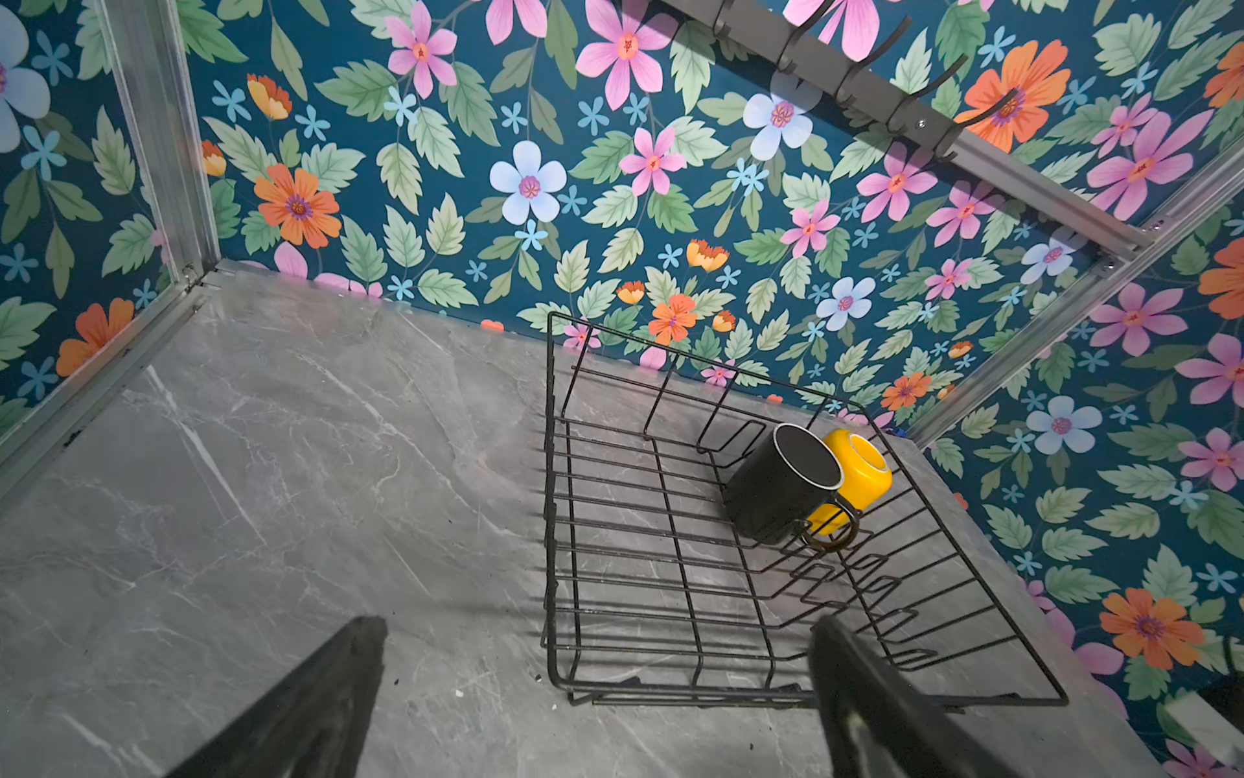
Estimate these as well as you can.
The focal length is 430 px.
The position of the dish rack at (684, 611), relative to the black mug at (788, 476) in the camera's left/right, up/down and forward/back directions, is 102mm to the left, 117mm down and 10mm back.
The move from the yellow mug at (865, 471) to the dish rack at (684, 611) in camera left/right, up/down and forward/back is 204mm to the left, 115mm down and 52mm back.
